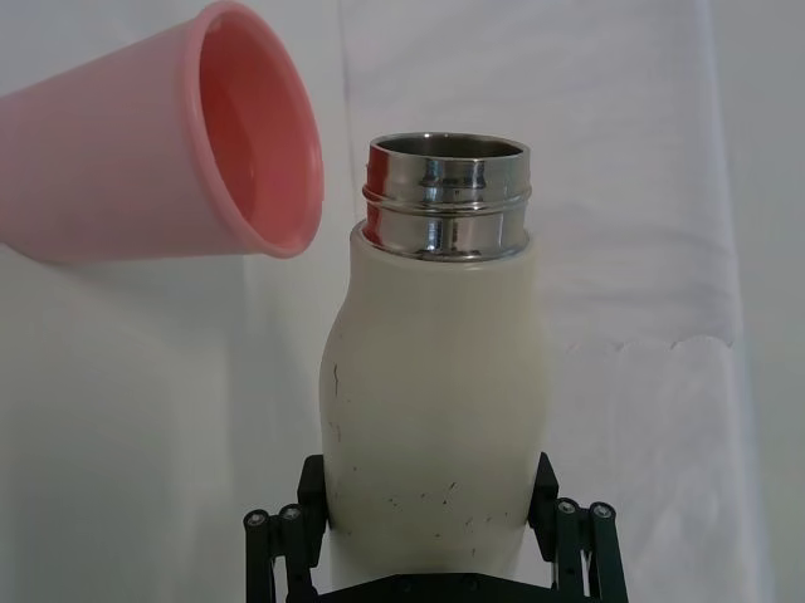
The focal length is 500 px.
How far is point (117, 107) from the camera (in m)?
0.112
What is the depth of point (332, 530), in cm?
15.4
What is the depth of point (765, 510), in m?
0.367
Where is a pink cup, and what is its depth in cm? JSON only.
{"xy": [171, 147], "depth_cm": 10.9}
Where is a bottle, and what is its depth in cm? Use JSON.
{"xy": [432, 383], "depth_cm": 11.7}
